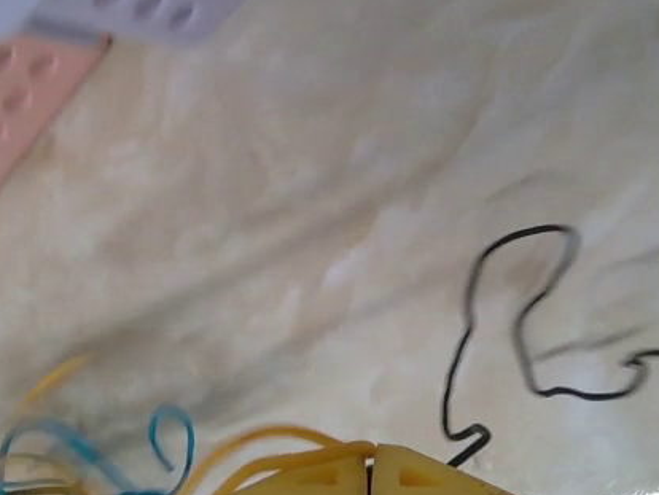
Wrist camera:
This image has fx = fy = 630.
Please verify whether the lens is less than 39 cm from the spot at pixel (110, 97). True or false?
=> true
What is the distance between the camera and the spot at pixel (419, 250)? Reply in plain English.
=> 18.1 cm, roughly.
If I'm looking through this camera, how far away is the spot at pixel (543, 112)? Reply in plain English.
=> Depth: 16.5 cm.
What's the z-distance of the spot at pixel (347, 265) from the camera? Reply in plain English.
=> The depth is 18.9 cm.
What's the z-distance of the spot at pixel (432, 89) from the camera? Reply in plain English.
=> About 17.5 cm.
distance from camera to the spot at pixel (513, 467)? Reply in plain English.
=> Close to 17.8 cm.
